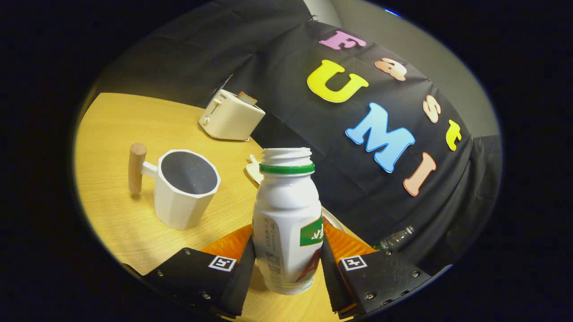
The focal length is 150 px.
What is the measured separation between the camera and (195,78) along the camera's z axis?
607 mm

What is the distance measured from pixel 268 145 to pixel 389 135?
2.215ft

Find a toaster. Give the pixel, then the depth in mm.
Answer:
[230,115], 413 mm

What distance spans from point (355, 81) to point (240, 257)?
3.093ft

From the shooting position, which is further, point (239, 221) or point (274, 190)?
point (239, 221)

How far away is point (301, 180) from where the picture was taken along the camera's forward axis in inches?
3.51

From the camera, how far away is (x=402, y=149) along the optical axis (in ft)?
2.079

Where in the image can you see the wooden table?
[116, 129]

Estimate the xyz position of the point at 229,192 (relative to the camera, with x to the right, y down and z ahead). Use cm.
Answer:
(-13.4, 6.6, 30.8)

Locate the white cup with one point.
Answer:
(186, 189)

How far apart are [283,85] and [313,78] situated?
0.182 m

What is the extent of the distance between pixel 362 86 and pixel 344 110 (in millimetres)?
229

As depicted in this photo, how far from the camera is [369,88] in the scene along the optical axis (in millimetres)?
632

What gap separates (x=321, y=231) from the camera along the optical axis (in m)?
0.096

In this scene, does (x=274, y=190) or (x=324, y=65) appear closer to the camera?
(x=274, y=190)

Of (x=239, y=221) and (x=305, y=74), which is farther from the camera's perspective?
(x=305, y=74)

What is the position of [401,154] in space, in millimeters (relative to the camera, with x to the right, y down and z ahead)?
(620, -75, 639)

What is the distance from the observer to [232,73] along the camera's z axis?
78.5cm

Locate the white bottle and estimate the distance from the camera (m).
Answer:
(286,223), 0.083 m

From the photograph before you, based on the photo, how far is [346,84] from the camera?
66.0 centimetres

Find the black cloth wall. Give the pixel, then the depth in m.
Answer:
[286,67], 0.717 m

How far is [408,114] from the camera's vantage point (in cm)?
59.1
